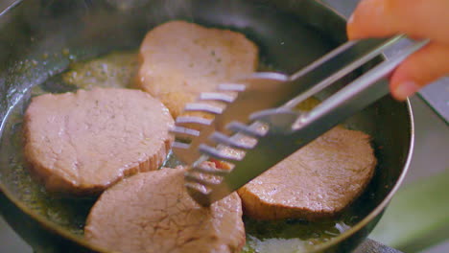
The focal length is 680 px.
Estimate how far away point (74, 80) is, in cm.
46.8
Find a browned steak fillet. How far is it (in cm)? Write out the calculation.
Location: (95, 138)
Edge pixels: (26, 146), (172, 125)
Size in the image = sqrt((172 - 26)**2 + (146 - 125)**2) = 148 px
Actual size ~ 8.9 cm
Depth = focal length * actual size / size in the image = 680 * 8.9 / 148 = 40.9 cm
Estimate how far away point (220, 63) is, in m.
0.480
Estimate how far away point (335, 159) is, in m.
0.419
